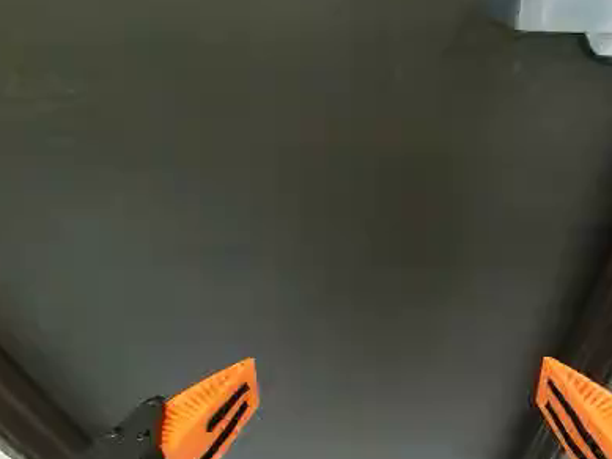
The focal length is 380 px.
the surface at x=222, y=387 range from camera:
6.4 in
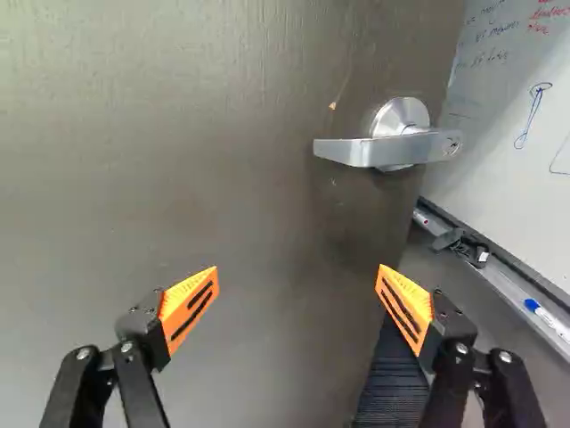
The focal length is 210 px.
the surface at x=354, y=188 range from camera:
10.4 in
